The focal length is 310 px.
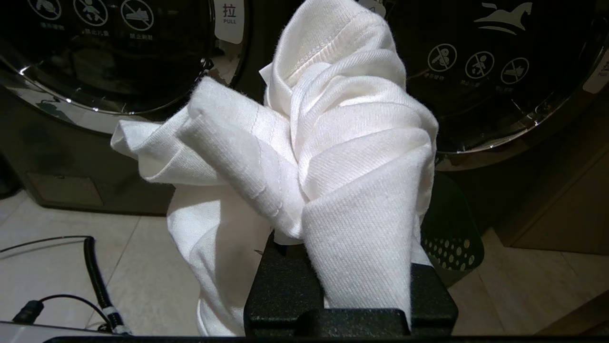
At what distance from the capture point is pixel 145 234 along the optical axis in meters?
0.840

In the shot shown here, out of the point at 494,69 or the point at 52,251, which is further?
the point at 52,251

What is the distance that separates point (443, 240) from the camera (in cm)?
69.9

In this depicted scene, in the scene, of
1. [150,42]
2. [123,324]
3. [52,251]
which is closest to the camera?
[150,42]

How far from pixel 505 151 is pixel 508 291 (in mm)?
436

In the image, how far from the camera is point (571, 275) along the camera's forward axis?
924 millimetres

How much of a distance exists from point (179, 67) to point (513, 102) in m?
0.682

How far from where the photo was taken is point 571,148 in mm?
764

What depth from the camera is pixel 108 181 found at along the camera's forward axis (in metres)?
0.777

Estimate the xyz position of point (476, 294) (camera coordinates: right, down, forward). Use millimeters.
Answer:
(472, 336, 838)

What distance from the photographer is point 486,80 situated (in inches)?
23.62

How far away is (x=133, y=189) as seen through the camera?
2.632ft

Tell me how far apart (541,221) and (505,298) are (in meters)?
0.245

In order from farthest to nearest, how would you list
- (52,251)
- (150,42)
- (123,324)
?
(52,251), (123,324), (150,42)

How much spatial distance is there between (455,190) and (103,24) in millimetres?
774

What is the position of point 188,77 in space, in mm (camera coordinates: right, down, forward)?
(-234, -188, 618)

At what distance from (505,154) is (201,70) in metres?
0.683

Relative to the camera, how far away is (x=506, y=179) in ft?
2.579

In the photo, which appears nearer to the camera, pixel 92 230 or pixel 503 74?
pixel 503 74

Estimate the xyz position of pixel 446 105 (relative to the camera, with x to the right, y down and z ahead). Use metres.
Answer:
(0.292, -0.137, 0.633)

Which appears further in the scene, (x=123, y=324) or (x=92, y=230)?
(x=92, y=230)

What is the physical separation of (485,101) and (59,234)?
42.42 inches

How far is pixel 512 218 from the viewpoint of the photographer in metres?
0.942
